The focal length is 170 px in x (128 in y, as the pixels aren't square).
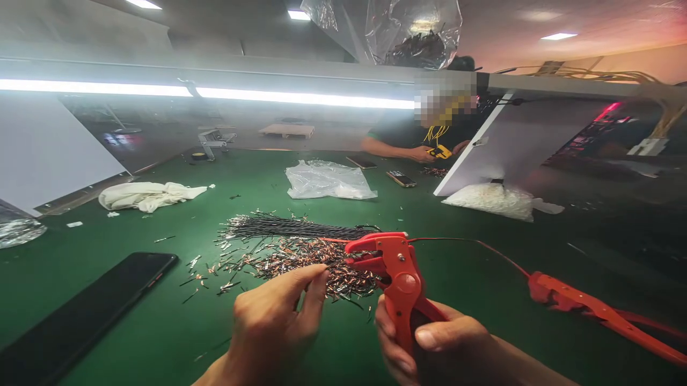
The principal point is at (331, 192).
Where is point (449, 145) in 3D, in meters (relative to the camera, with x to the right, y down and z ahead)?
(0.474, -0.249, 0.684)

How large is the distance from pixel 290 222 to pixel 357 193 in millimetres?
215

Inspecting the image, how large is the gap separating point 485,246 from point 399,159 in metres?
0.60

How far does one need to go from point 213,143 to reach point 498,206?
95.9cm

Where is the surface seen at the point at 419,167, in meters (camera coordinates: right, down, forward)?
(0.390, -0.144, 0.754)

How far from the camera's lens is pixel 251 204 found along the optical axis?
44.6 cm

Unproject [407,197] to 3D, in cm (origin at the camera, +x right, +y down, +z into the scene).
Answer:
(23.2, 2.6, 52.2)

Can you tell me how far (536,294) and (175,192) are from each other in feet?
2.49

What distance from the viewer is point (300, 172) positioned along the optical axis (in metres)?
0.54

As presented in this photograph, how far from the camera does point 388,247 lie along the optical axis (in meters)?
0.18

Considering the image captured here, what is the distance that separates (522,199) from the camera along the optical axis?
42.6 cm

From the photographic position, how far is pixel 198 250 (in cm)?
31.3

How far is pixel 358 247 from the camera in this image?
0.577 feet

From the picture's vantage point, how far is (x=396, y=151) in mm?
765

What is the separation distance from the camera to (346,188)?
478mm

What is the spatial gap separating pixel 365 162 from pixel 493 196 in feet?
1.55

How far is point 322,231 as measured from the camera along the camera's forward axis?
35.1cm
